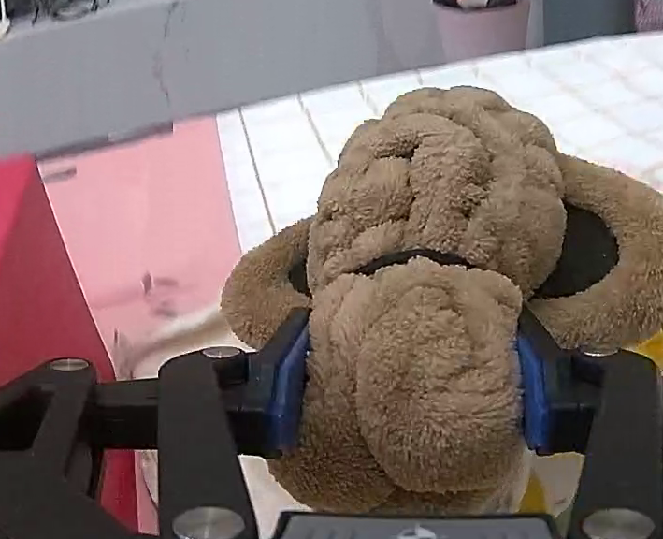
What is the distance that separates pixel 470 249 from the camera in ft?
0.54

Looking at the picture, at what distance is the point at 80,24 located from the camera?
4.964 ft

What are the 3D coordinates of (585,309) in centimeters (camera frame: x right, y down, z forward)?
(6.2, 1.1, 16.5)

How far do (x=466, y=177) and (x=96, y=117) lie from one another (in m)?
1.62

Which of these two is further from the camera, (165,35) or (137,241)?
(165,35)

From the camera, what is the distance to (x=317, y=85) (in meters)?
1.71

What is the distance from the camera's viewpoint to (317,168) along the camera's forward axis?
1.497ft

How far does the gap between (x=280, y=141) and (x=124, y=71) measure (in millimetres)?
1249

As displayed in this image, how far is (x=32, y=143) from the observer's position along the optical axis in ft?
5.36

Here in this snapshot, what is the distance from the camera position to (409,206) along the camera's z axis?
176mm

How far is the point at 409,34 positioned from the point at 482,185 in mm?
1617

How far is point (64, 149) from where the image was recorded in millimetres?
1656

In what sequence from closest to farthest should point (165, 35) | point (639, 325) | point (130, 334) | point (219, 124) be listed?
point (639, 325)
point (130, 334)
point (219, 124)
point (165, 35)

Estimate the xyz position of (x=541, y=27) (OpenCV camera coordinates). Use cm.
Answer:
(54.4, -62.3, 168.4)

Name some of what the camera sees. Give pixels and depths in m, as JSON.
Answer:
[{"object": "brown fluffy toy", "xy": [450, 242], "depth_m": 0.167}]

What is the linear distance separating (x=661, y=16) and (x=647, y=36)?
1235 mm

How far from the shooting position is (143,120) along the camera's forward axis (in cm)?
166.5
